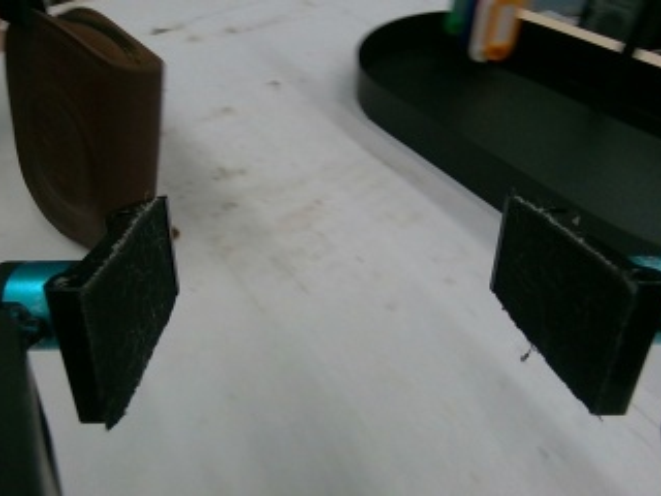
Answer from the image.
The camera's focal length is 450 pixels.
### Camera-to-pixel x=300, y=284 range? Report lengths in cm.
21.7

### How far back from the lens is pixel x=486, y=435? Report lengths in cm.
17.0

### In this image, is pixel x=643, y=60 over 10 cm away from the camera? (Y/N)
Y

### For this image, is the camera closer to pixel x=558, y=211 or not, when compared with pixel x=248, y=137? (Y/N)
Y

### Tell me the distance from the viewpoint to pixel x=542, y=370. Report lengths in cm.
18.8

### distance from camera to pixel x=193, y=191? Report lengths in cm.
26.5

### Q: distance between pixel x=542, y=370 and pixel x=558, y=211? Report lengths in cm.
11.4

